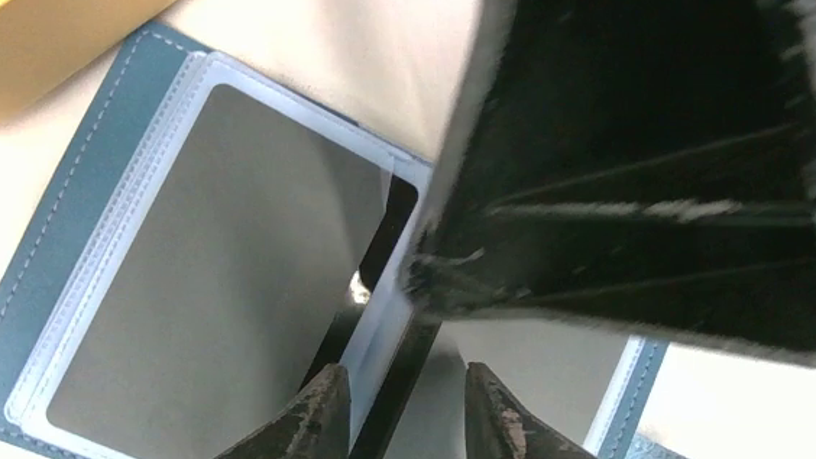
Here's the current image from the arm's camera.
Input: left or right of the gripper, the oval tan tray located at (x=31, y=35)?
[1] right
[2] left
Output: 2
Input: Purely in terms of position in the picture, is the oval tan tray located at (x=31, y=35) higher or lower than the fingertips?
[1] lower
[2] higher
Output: 2
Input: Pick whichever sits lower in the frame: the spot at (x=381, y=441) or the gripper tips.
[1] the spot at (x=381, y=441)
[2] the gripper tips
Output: 1
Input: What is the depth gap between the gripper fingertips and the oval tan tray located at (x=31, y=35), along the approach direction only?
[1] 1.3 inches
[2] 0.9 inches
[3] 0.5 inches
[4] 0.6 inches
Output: 1
